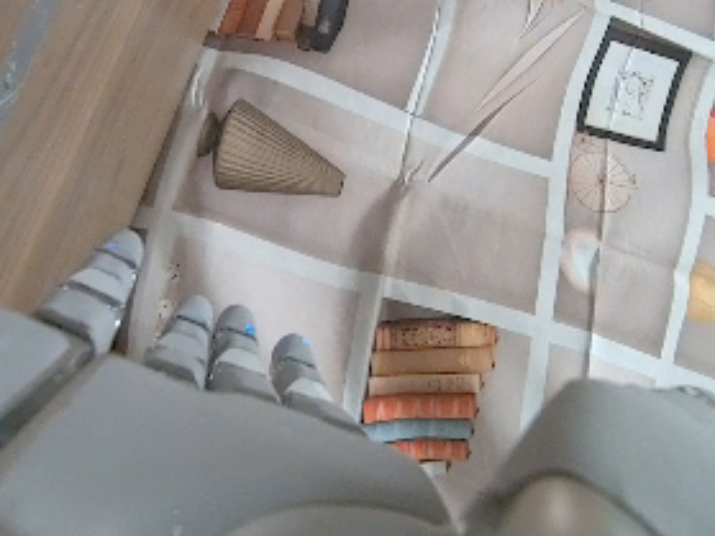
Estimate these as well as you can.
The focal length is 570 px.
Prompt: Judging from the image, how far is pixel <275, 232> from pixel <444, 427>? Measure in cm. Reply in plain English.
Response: That's roughly 22.3 centimetres.

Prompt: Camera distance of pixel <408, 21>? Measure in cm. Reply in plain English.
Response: Around 56.0 centimetres.

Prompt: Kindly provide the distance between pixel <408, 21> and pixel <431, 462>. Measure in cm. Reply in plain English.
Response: About 38.8 centimetres apart.

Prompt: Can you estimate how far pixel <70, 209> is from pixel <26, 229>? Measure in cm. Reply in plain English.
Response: Somewhere around 5.2 centimetres.

